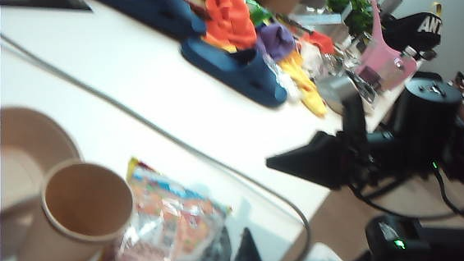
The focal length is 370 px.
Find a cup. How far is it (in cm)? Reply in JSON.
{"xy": [83, 213], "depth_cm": 35.3}
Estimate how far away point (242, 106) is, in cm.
80.3
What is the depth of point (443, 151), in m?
0.42
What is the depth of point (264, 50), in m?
1.04
